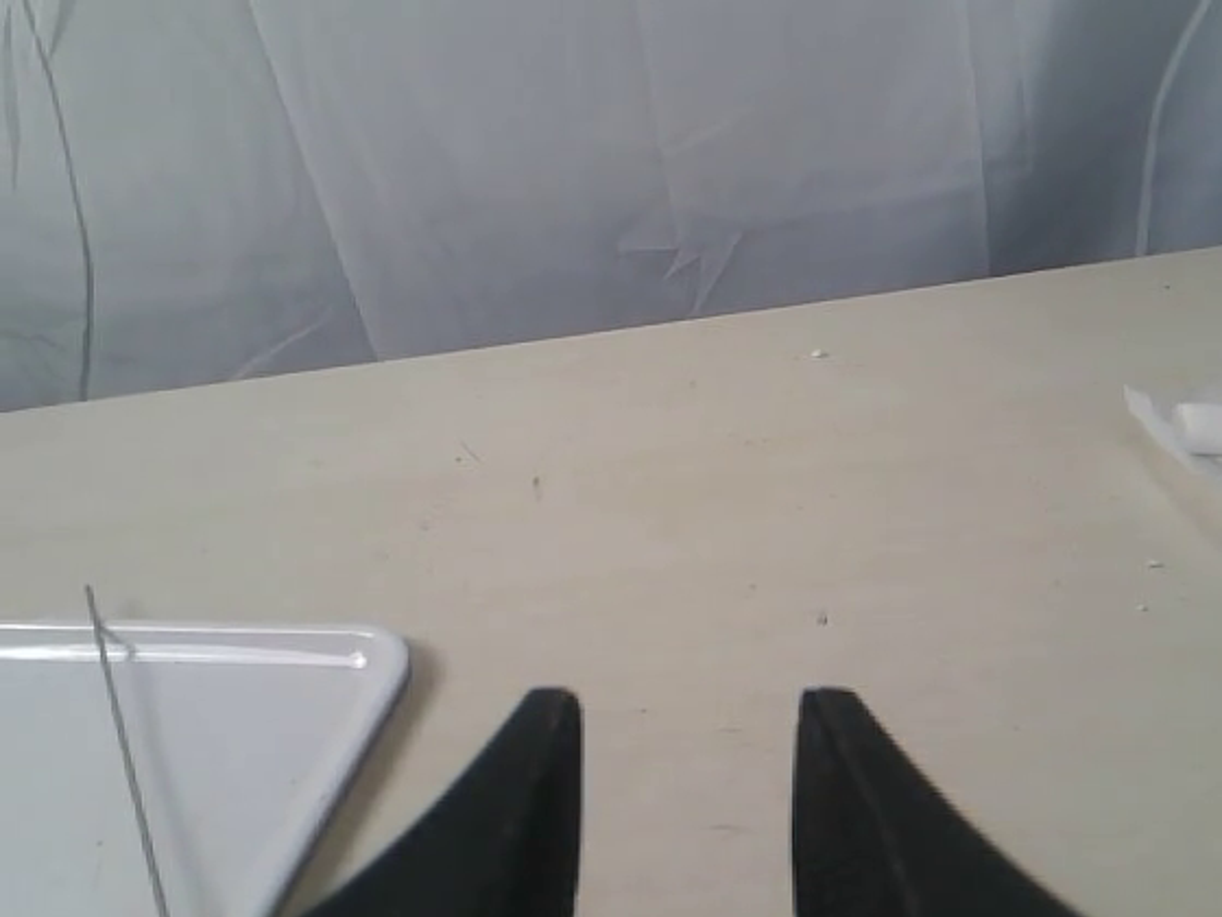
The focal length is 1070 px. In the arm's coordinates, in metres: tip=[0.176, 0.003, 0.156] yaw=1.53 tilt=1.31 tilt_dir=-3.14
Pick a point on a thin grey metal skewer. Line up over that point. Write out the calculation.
Thin grey metal skewer: at (99, 632)
Going straight down, the gripper lands: below the image
Offset right in the image ≈ -0.285 m
Offset up in the image ≈ 0.265 m
Image right, in the arm's axes = (cos(yaw), sin(yaw)) = (cos(1.53), sin(1.53)) = (0.041, 0.999)
Image up, in the arm's axes = (-sin(yaw), cos(yaw)) = (-0.999, 0.041)
Move = offset right × image right + offset up × image up = -0.285 × (0.041, 0.999) + 0.265 × (-0.999, 0.041) = (-0.276, -0.274) m
New position = tip + move = (0.176, 0.003) + (-0.276, -0.274) = (-0.100, -0.271) m
Length of the move = √((-0.276)² + (-0.274)²) = 0.389 m
Lined up before moving (within 0.02 m)? 0.389 ≥ 0.02, so no
